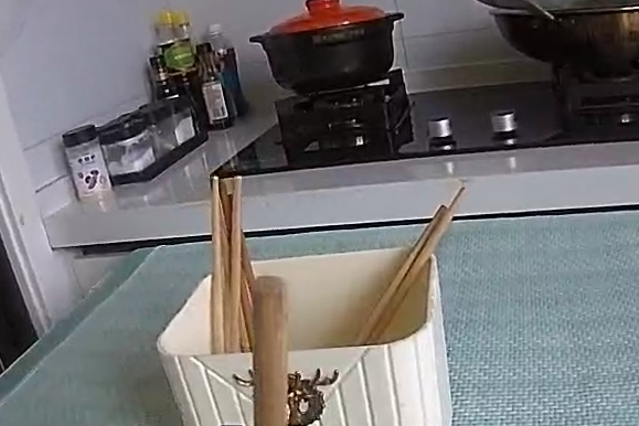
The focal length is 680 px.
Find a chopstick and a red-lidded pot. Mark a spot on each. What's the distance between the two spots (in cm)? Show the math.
Chopstick: at (414, 265), depth ≈ 43.1 cm
Red-lidded pot: at (333, 46), depth ≈ 98.4 cm
Difference in the image plane ≈ 32.9 cm
Depth difference = 98.4 - 43.1 = 55.3 cm
Total distance = √(difference in the image plane² + depth difference²) = √(32.9² + 55.3²) = 64.3 cm
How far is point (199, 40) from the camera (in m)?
1.365
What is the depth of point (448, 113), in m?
1.035
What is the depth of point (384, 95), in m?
1.022
